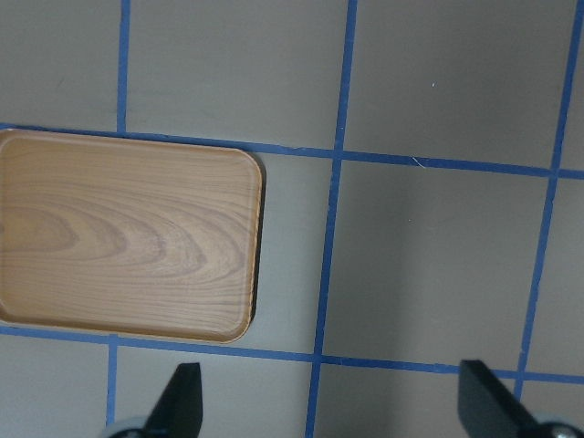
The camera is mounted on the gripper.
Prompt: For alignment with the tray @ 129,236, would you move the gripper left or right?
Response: left

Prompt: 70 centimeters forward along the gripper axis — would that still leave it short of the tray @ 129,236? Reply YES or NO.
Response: NO

